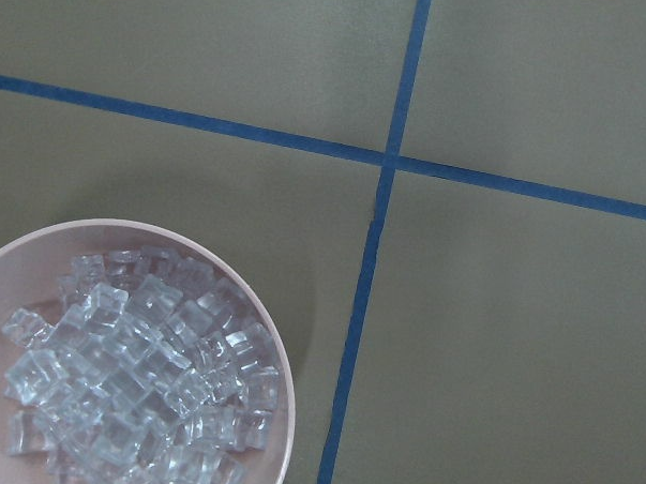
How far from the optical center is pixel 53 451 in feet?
0.998

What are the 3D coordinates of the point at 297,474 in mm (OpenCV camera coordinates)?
(-18, 164, 349)

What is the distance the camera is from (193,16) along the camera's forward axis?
0.357m

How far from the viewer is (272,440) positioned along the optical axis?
0.954ft

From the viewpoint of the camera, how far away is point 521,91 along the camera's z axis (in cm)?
35.2

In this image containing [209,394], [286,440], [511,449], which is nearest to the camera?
[286,440]

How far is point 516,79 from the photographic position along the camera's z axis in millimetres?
352

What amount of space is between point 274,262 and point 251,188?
5.5 cm

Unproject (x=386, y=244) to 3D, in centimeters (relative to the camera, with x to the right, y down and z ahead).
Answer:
(4.5, 0.2, 35.2)

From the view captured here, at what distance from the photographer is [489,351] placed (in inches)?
13.75

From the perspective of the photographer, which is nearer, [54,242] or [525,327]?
[54,242]

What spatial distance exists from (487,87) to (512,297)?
0.150 metres

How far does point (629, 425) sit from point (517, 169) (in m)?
0.197

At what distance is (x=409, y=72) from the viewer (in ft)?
1.160

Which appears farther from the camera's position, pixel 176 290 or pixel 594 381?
pixel 594 381

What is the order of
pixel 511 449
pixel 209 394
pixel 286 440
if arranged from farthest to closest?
pixel 511 449
pixel 209 394
pixel 286 440

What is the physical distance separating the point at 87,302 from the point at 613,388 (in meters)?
0.357

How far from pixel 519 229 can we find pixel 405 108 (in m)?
0.118

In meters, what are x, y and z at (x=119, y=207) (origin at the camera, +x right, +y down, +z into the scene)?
(-0.146, -0.025, 0.355)

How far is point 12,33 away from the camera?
0.359 m

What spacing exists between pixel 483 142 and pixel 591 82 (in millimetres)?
88

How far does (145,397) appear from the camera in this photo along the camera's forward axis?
29.4 cm

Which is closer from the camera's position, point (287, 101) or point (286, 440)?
point (286, 440)
